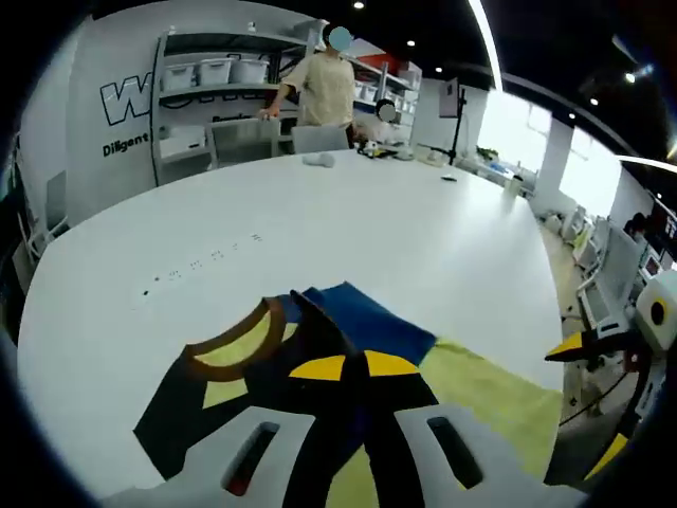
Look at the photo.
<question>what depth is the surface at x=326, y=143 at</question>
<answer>122.1 centimeters</answer>
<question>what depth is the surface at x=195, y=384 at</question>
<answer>16.0 centimeters</answer>
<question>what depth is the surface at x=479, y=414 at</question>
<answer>16.4 centimeters</answer>
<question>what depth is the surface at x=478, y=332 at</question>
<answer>26.4 centimeters</answer>
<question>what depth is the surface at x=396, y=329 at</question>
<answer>25.3 centimeters</answer>
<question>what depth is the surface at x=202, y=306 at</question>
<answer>24.7 centimeters</answer>
